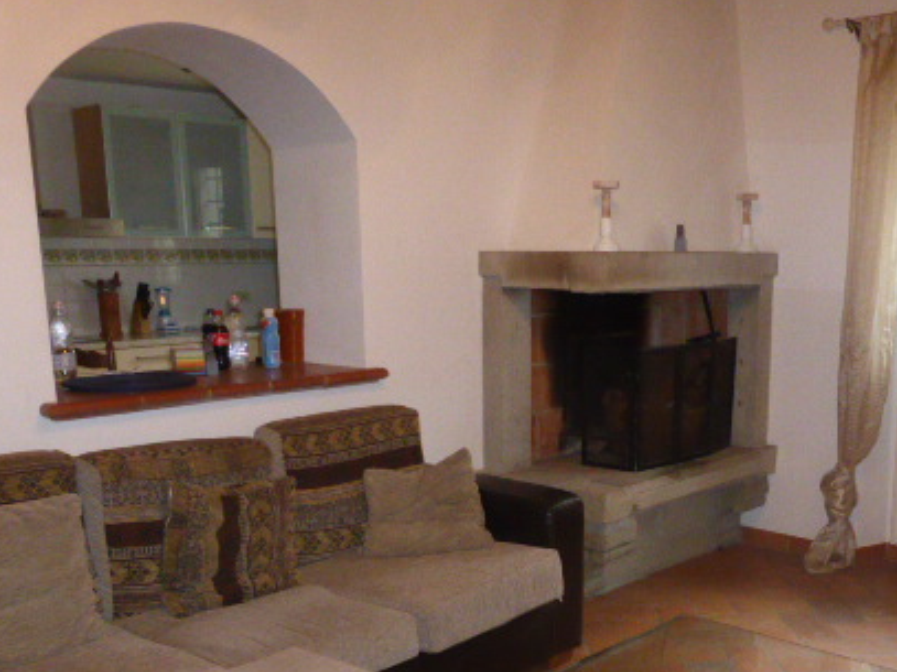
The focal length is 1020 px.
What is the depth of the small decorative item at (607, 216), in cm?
387.7
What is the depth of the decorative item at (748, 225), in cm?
460.1
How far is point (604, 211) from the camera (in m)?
3.83
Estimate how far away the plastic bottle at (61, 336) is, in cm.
337.6
